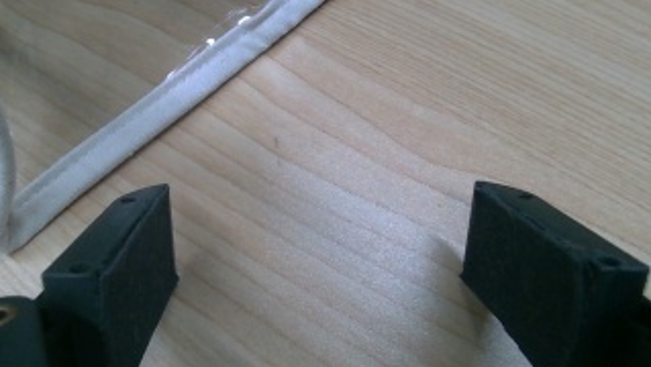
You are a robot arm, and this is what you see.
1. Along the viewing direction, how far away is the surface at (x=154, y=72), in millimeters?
About 134 millimeters.
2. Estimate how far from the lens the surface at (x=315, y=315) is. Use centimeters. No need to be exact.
The depth is 10 centimeters.
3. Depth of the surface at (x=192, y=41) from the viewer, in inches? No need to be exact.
Approximately 6 inches.
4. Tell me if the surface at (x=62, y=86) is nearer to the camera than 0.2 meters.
Yep
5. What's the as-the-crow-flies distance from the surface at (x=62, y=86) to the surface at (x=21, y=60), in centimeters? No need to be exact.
That's roughly 2 centimeters.
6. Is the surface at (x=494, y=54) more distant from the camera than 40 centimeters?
Nope
